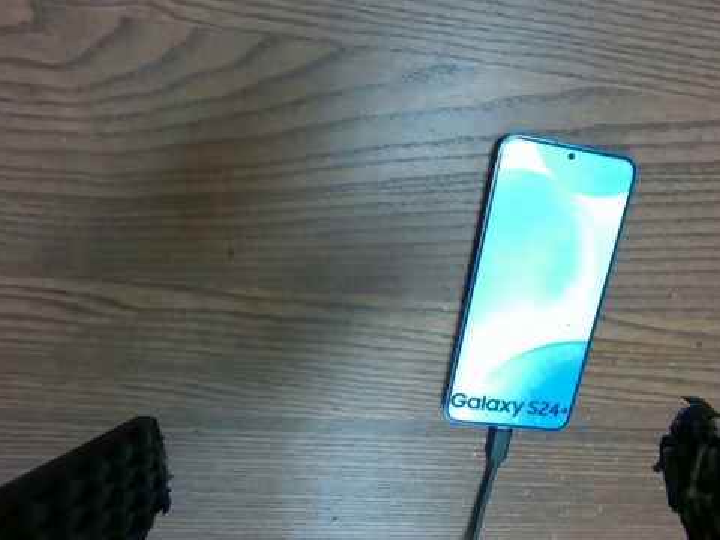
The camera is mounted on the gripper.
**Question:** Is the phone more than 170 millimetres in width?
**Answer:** no

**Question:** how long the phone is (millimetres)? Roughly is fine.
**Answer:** 156 millimetres

